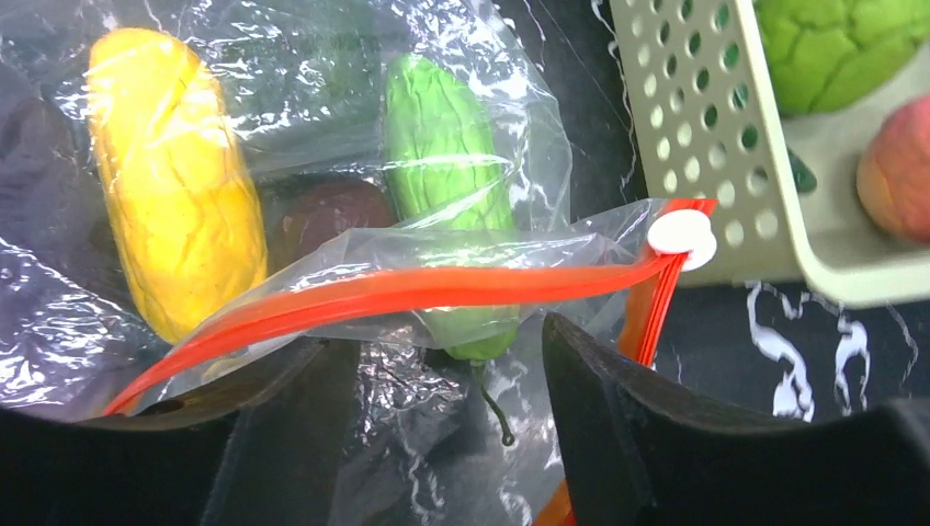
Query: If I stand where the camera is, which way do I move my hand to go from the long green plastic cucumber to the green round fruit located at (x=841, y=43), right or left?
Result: right
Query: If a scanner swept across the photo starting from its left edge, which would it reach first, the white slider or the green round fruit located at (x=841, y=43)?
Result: the white slider
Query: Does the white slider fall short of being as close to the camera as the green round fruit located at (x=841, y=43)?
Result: no
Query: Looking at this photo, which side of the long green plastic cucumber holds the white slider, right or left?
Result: right
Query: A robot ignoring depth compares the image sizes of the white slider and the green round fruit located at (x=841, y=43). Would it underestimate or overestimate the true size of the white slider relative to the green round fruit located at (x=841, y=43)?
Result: overestimate
